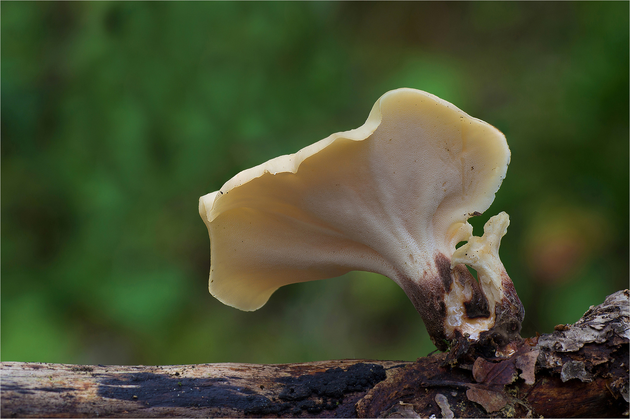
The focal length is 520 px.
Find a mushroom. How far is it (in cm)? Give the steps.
Position in the image: (375, 217)
Endpoints: (201, 217), (506, 220)
Span in pixels = sqrt((506 - 201)**2 + (220 - 217)**2) = 305 px
Actual span ~ 5.7 cm
Depth = focal length * actual span / span in pixels = 520 * 5.7 / 305 = 9.7 cm
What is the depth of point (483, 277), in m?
0.096
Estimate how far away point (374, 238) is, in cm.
9.9
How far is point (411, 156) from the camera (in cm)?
9.3
